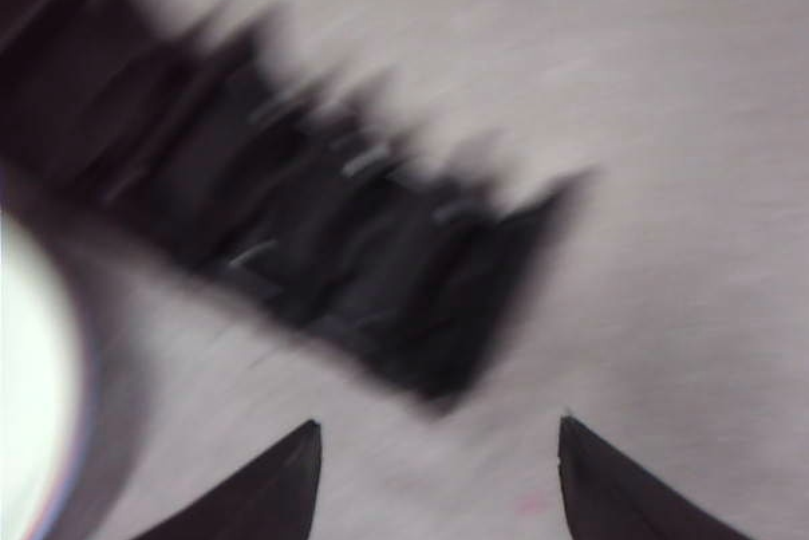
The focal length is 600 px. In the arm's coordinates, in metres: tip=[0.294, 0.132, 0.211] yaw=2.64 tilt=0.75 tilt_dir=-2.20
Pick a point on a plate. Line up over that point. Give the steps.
Plate: at (43, 350)
Where the gripper would land: (389, 493)
Gap right in the picture ≈ -0.165 m
Gap up in the picture ≈ 0.060 m
Picture right, in the arm's axes = (cos(yaw), sin(yaw)) = (cos(2.64), sin(2.64)) = (-0.877, 0.481)
Picture up, in the arm's axes = (-sin(yaw), cos(yaw)) = (-0.481, -0.877)
Move = gap right × picture right + gap up × picture up = -0.165 × (-0.877, 0.481) + 0.060 × (-0.481, -0.877) = (0.116, -0.132) m
Goal = tip + move = (0.294, 0.132) + (0.116, -0.132) = (0.410, 0.000) m
Distance to move = √(0.116² + (-0.132)²) = 0.176 m
Lined up to begin with (within 0.02 m)? 0.176 ≥ 0.02, so no
